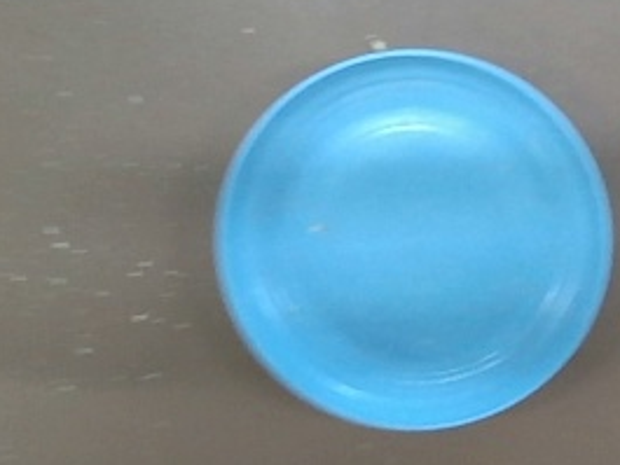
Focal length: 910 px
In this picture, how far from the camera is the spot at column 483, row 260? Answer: 47.0 centimetres
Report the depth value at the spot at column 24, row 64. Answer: 48.6 centimetres
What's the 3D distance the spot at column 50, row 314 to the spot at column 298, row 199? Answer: 15.0 centimetres
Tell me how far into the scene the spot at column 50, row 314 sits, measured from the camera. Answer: 51.3 centimetres
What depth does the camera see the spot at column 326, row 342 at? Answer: 49.0 centimetres
